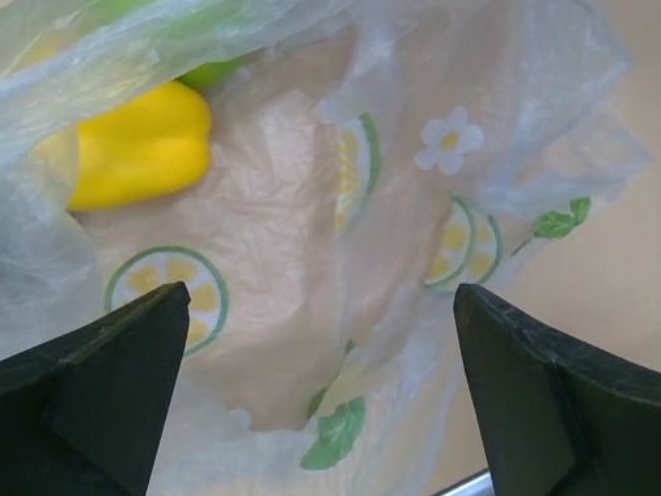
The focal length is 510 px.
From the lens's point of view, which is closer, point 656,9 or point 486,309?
point 486,309

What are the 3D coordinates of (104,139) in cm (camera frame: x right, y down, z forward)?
(-10.1, -4.8, 22.8)

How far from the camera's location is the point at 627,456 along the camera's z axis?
6.3 cm

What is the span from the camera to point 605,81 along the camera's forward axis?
0.329 meters

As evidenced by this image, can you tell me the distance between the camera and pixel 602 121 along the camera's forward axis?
1.082 ft

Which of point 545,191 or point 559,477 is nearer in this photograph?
point 559,477

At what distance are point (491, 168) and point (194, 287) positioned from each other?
0.193m

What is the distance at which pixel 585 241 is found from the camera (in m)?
0.333

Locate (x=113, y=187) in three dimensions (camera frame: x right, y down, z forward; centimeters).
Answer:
(-10.1, -2.8, 23.9)

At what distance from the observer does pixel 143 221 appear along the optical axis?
281 mm

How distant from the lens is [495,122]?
31.5 cm

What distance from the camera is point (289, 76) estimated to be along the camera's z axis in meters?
0.292

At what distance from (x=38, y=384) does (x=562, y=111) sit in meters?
0.330

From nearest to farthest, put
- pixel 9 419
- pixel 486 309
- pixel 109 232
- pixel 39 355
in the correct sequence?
1. pixel 9 419
2. pixel 39 355
3. pixel 486 309
4. pixel 109 232

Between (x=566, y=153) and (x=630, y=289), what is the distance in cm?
10.4

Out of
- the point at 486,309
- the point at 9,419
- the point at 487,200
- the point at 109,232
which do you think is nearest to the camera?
the point at 9,419

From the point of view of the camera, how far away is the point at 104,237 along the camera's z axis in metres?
0.278

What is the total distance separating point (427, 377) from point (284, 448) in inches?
3.77

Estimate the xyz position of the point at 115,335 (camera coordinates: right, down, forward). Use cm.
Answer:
(-4.4, 1.8, 10.6)

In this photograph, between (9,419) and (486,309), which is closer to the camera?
(9,419)

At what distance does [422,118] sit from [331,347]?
14.7 cm

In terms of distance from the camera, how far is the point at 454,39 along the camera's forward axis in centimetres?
30.8

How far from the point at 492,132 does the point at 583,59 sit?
8.1 cm
